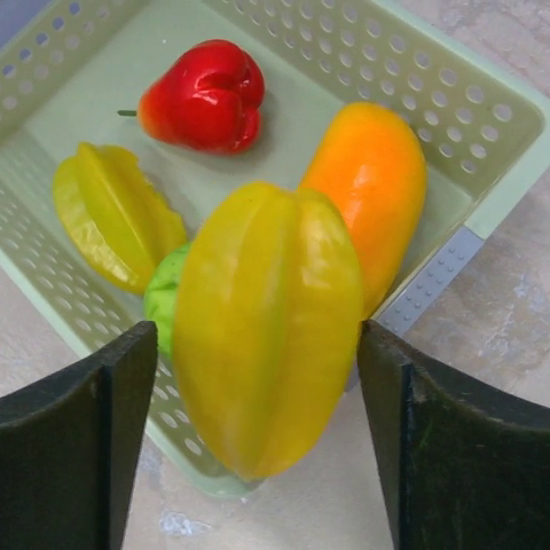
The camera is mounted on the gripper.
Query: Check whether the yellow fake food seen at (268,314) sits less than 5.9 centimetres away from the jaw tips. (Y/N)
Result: Y.
